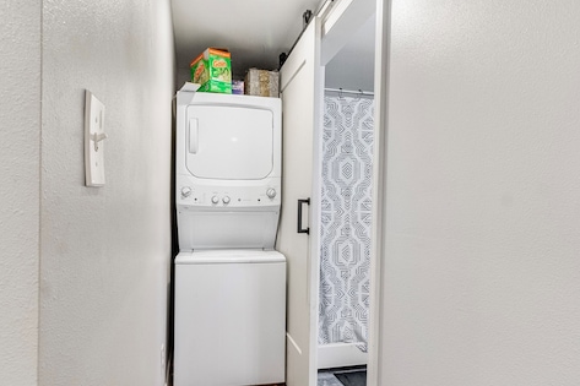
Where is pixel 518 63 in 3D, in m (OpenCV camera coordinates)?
(0.44, -0.25, 0.69)

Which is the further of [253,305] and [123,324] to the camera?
[253,305]

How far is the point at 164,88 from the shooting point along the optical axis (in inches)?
70.2

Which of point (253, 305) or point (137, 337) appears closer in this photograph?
point (137, 337)

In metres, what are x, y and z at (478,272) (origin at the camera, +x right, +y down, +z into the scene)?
(0.41, 0.18, 0.75)

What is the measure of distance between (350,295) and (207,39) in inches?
80.5

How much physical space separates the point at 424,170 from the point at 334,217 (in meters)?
1.64

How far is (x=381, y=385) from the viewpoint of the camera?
111 cm

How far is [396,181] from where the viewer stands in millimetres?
1090

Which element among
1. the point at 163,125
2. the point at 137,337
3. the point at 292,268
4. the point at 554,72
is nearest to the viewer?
the point at 554,72

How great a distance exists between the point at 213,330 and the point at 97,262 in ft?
5.44

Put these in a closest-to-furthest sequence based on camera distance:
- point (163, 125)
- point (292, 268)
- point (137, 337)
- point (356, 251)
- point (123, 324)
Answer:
1. point (123, 324)
2. point (137, 337)
3. point (163, 125)
4. point (292, 268)
5. point (356, 251)

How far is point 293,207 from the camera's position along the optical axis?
82.7 inches

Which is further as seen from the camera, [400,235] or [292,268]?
[292,268]

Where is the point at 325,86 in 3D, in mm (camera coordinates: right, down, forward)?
(267, -796, 2705)

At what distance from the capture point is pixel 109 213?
2.16 feet

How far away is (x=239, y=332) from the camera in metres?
2.09

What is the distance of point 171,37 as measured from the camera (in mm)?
2035

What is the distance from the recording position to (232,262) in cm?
211

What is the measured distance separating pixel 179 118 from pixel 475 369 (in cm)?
204

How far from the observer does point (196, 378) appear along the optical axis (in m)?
2.01

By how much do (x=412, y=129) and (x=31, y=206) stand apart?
93 cm

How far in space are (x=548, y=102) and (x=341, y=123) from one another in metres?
2.02
